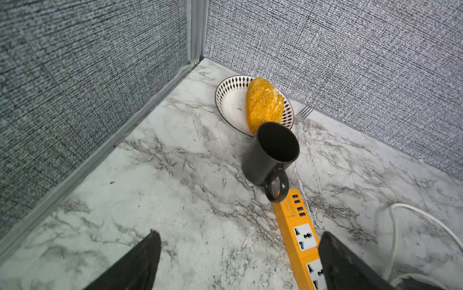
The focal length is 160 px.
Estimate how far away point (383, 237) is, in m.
0.328
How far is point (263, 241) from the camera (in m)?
0.268
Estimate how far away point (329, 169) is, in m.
0.385
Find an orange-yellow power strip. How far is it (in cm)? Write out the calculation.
Position in the image: (301, 241)
Edges: (285, 246), (316, 236)
Apparent size = sqrt((316 - 285)^2 + (246 - 236)^2) = 33 px
Actual size ≈ 5.4 cm
Distance from the camera = focal length * actual size / apparent size = 160 * 5.4 / 33 = 26.2 cm
